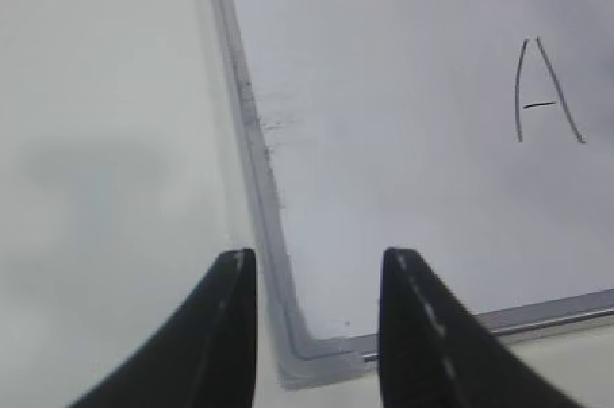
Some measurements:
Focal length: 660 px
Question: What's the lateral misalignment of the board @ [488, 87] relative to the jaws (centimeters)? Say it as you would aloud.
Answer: Right: fourteen centimetres

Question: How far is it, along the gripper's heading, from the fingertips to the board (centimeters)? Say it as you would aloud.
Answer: Forty centimetres

